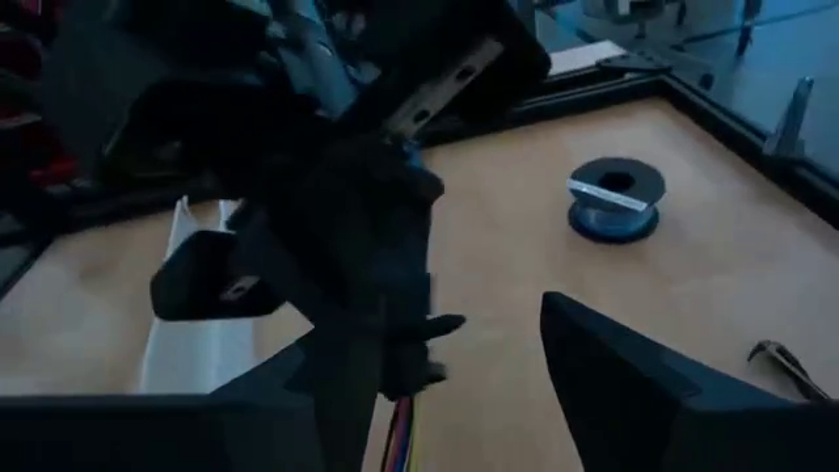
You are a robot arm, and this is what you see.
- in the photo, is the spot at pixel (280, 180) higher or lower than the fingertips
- higher
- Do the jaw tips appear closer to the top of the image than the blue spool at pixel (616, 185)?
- no
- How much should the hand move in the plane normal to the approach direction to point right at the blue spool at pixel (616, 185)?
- right by 136 mm, down by 21 mm
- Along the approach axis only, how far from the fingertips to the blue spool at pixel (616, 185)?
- 221 mm
